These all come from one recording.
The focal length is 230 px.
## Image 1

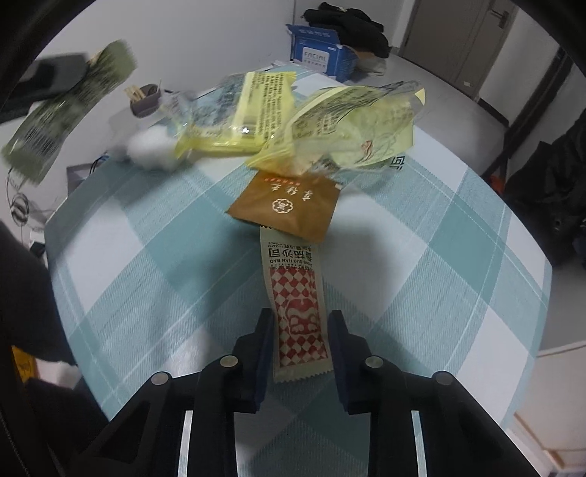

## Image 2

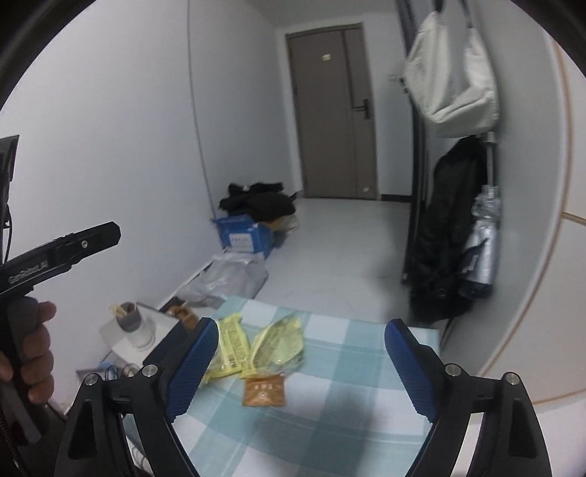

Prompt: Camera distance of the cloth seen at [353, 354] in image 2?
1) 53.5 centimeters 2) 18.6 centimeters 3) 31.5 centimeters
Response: 3

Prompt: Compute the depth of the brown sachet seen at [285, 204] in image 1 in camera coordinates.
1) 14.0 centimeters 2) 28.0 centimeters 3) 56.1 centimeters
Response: 1

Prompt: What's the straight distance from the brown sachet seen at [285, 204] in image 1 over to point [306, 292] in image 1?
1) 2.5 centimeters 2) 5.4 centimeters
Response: 2

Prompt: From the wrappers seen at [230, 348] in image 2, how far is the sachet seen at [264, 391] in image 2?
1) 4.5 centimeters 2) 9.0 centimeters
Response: 2

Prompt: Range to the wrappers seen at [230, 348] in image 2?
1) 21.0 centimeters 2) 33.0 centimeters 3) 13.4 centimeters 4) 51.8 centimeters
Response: 2

